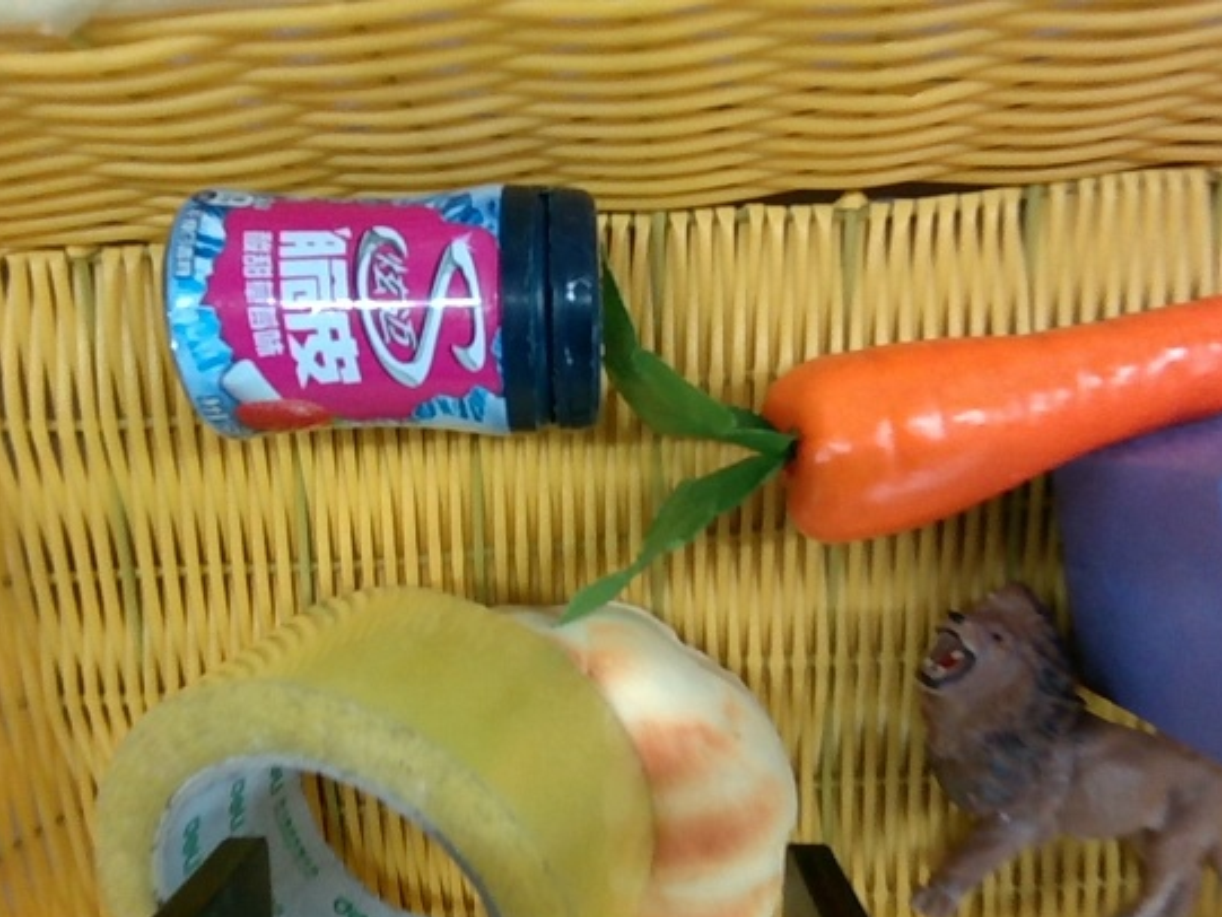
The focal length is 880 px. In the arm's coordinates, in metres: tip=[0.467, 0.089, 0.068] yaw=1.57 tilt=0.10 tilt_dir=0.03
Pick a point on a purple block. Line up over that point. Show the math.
Purple block: at (1186, 518)
Spot straight below the gripper: (535, 863)
Error right in the picture ≈ 0.128 m
Error up in the picture ≈ 0.062 m
Picture right, in the arm's axes = (cos(yaw), sin(yaw)) = (cos(1.57), sin(1.57)) = (0.001, 1.000)
Picture up, in the arm's axes = (-sin(yaw), cos(yaw)) = (-1.000, 0.001)
Move = error right × picture right + error up × picture up = 0.128 × (0.001, 1.000) + 0.062 × (-1.000, 0.001) = (-0.062, 0.128) m
New position = tip + move = (0.467, 0.089) + (-0.062, 0.128) = (0.405, 0.217) m
Length of the move = √((-0.062)² + 0.128²) = 0.142 m
Lined up to begin with (within 0.02 m)? 0.142 ≥ 0.02, so no
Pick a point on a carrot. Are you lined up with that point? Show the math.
Carrot: at (915, 430)
Spot straight below the gripper: (535, 863)
Error right in the picture ≈ 0.077 m
Error up in the picture ≈ 0.078 m
Picture right, in the arm's axes = (cos(yaw), sin(yaw)) = (cos(1.57), sin(1.57)) = (0.001, 1.000)
Picture up, in the arm's axes = (-sin(yaw), cos(yaw)) = (-1.000, 0.001)
Move = error right × picture right + error up × picture up = 0.077 × (0.001, 1.000) + 0.078 × (-1.000, 0.001) = (-0.078, 0.077) m
New position = tip + move = (0.467, 0.089) + (-0.078, 0.077) = (0.389, 0.166) m
Length of the move = √((-0.078)² + 0.077²) = 0.110 m
Lined up (within 0.02 m)? 0.110 ≥ 0.02, so no
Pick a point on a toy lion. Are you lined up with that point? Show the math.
Toy lion: at (1042, 769)
Spot straight below the gripper: (535, 863)
Error right in the picture ≈ 0.115 m
Error up in the picture ≈ 0.000 m
Picture right, in the arm's axes = (cos(yaw), sin(yaw)) = (cos(1.57), sin(1.57)) = (0.001, 1.000)
Picture up, in the arm's axes = (-sin(yaw), cos(yaw)) = (-1.000, 0.001)
Move = error right × picture right + error up × picture up = 0.115 × (0.001, 1.000) + 0.000 × (-1.000, 0.001) = (0.000, 0.115) m
New position = tip + move = (0.467, 0.089) + (0.000, 0.115) = (0.467, 0.204) m
Length of the move = √(0.000² + 0.115²) = 0.115 m
Lined up (within 0.02 m)? 0.115 ≥ 0.02, so no
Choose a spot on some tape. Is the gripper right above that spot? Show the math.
Tape: at (419, 699)
Spot straight below the gripper: (535, 863)
Error right in the picture ≈ -0.020 m
Error up in the picture ≈ 0.032 m
Picture right, in the arm's axes = (cos(yaw), sin(yaw)) = (cos(1.57), sin(1.57)) = (0.001, 1.000)
Picture up, in the arm's axes = (-sin(yaw), cos(yaw)) = (-1.000, 0.001)
Move = error right × picture right + error up × picture up = -0.020 × (0.001, 1.000) + 0.032 × (-1.000, 0.001) = (-0.032, -0.020) m
New position = tip + move = (0.467, 0.089) + (-0.032, -0.020) = (0.435, 0.069) m
Length of the move = √((-0.032)² + (-0.020)²) = 0.038 m
Lined up (within 0.02 m)? 0.038 ≥ 0.02, so no
